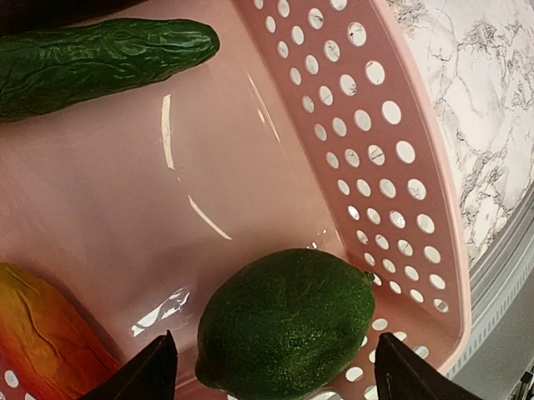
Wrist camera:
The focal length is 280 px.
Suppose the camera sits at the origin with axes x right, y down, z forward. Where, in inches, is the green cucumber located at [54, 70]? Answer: [-3.2, -2.0, 3.0]
